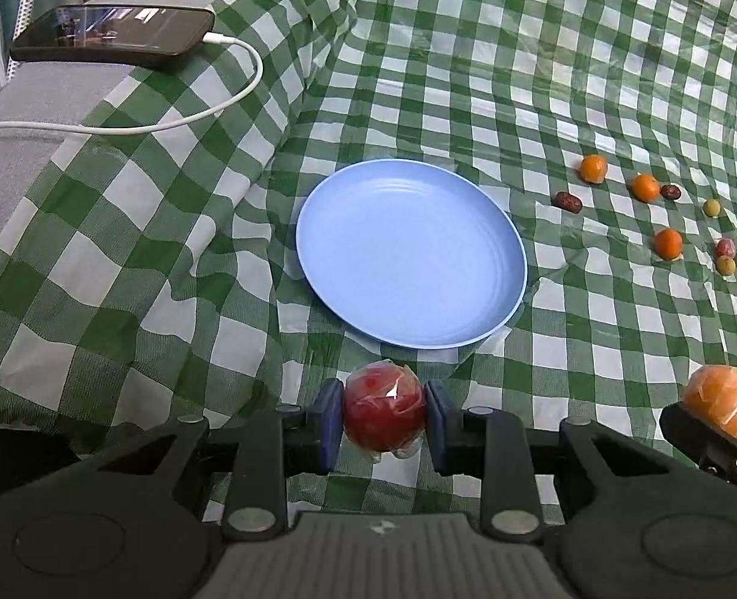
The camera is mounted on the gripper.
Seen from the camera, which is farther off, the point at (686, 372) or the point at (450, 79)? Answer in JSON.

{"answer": "point at (450, 79)"}

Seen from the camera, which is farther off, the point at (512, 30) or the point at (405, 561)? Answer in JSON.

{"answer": "point at (512, 30)"}

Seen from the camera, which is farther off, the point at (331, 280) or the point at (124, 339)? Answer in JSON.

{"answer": "point at (331, 280)"}

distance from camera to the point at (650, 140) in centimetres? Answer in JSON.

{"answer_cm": 54.7}

